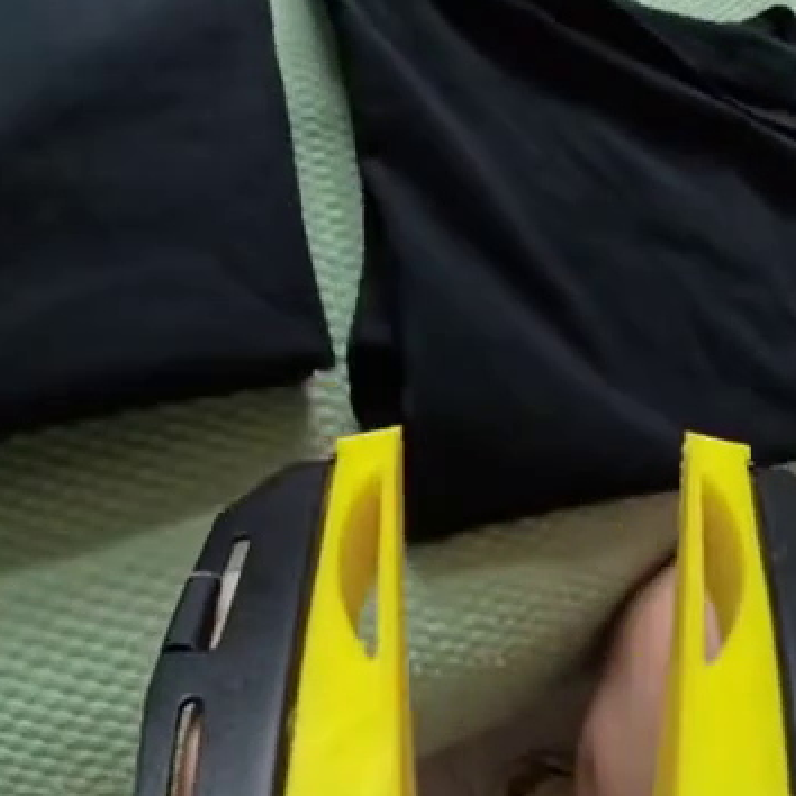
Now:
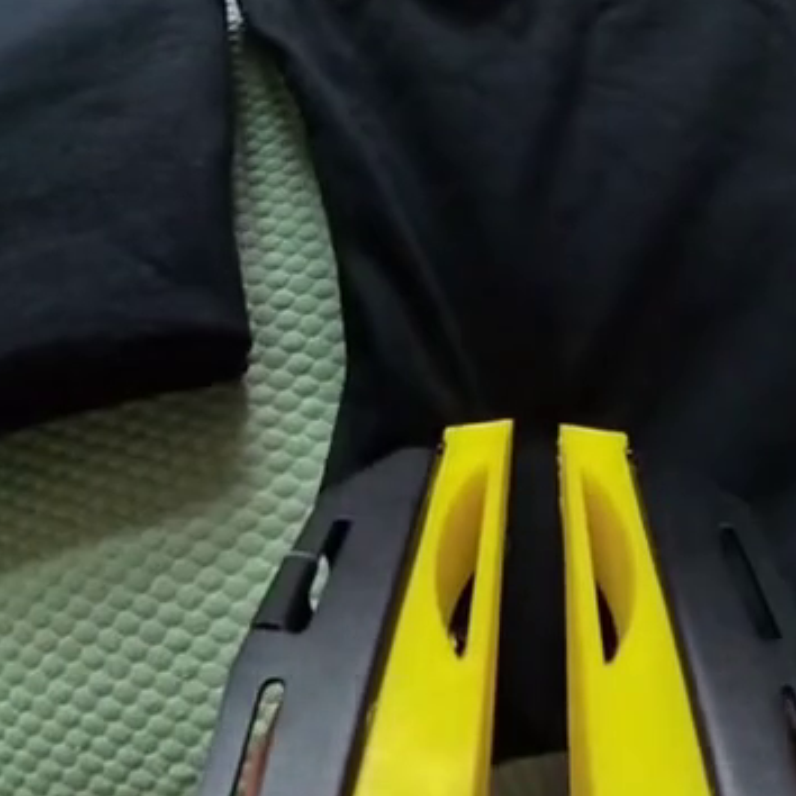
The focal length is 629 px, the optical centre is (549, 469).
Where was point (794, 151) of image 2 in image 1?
[703, 240]
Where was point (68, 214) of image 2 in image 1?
[179, 235]
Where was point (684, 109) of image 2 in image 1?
[630, 197]
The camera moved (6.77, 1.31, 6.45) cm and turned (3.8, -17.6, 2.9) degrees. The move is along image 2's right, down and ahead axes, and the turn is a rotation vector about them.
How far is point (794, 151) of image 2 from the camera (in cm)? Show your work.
In image 1: (703, 240)
Lens distortion: too large to triangulate
Depth ≈ 19.5 cm
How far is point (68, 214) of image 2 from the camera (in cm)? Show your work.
In image 1: (179, 235)
Lens distortion: too large to triangulate
Depth ≈ 13.0 cm
